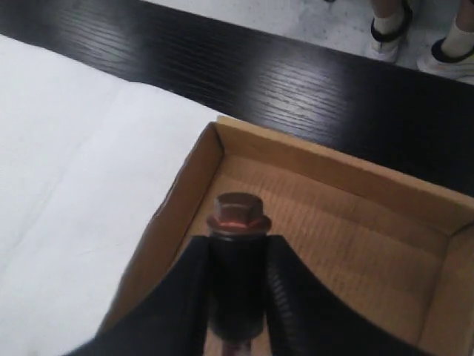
Input: Which sits further from the lens, the bolt at (238, 215) or the cardboard box at (386, 236)?
Output: The cardboard box.
Input: Find the distance between the bolt at (238, 215) and the cardboard box at (386, 236). (in cm) Round it.
Output: ~15 cm.
